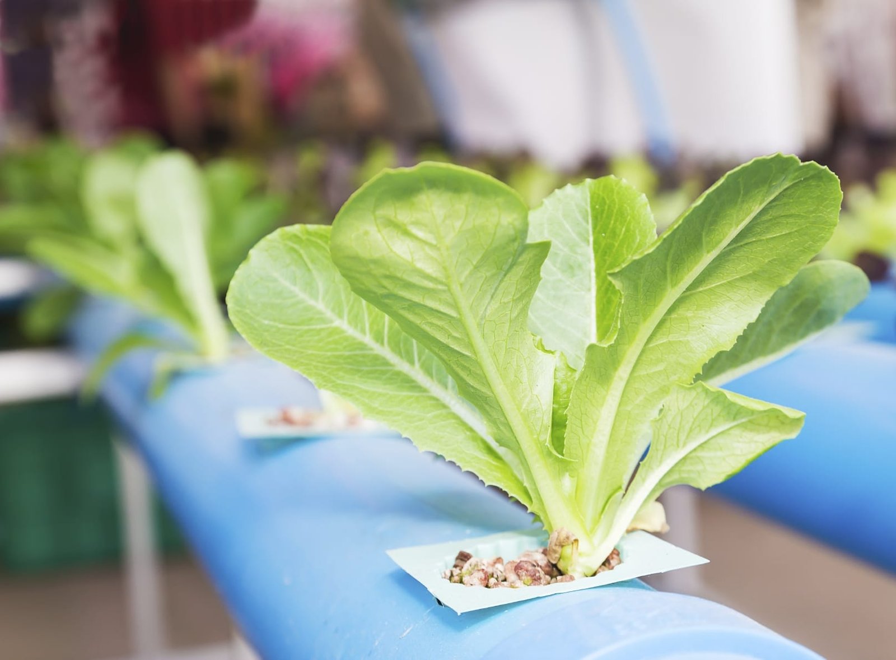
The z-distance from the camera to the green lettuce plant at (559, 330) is 45.3 cm.
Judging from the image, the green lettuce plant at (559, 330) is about 17.0 cm long.
